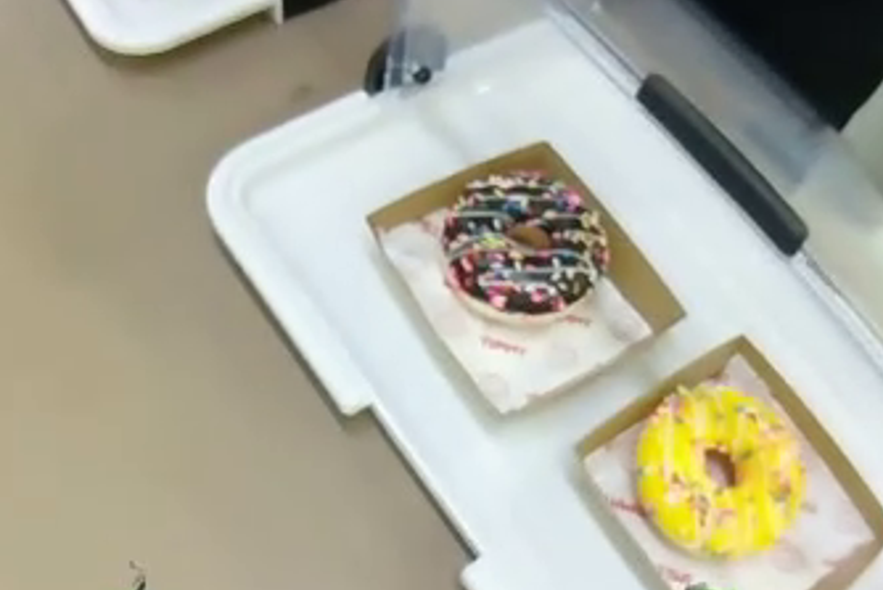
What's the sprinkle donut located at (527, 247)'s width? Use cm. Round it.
Roughly 9 cm.
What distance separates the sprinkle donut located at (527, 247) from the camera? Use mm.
The sprinkle donut located at (527, 247) sits about 527 mm away.
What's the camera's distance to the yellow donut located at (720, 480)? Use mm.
The yellow donut located at (720, 480) sits about 481 mm away.
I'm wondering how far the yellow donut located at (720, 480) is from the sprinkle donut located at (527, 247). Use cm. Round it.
Looks like 17 cm.
